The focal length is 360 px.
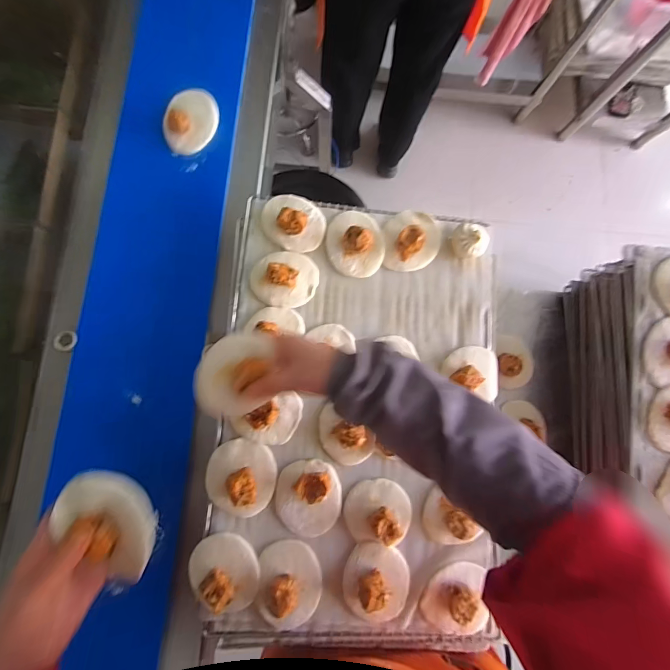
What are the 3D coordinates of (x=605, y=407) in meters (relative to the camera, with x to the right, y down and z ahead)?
(0.439, 0.118, 0.584)

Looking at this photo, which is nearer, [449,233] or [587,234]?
[449,233]

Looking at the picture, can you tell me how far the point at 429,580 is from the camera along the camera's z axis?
1.604ft

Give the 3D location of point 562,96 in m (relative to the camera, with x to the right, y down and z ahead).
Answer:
(1.014, -1.064, 1.604)

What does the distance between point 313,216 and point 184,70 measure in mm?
377

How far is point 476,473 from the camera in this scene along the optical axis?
12.68 inches

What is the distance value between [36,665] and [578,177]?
2090 millimetres

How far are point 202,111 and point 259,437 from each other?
0.55 m

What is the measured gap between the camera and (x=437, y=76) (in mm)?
1089

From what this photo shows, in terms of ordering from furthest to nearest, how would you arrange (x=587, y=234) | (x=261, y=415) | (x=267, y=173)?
(x=587, y=234), (x=267, y=173), (x=261, y=415)

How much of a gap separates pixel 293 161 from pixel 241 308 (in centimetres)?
108.0

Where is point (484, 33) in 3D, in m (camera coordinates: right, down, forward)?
(0.485, -0.978, 1.165)

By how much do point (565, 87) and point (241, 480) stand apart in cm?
204.9

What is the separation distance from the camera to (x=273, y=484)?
497mm

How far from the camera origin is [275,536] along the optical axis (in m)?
0.49

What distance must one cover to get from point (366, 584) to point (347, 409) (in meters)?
0.27

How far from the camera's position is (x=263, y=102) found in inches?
25.04

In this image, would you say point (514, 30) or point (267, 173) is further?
point (514, 30)

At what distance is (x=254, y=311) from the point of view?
0.54 metres

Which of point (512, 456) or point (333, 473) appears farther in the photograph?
point (333, 473)

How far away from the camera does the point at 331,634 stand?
0.48 m

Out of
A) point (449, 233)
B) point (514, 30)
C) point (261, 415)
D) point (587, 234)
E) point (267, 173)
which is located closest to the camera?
point (261, 415)

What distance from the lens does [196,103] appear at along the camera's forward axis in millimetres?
615
